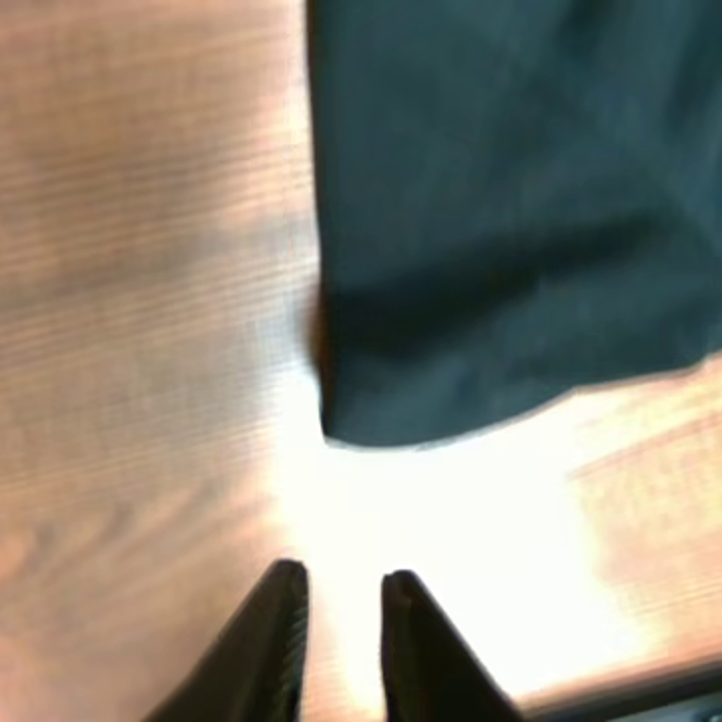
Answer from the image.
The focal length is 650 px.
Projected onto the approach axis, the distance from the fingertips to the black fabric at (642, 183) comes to 131 millimetres.
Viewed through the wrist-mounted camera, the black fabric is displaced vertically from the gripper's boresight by 34 millimetres up.
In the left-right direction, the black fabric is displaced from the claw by 90 millimetres right.
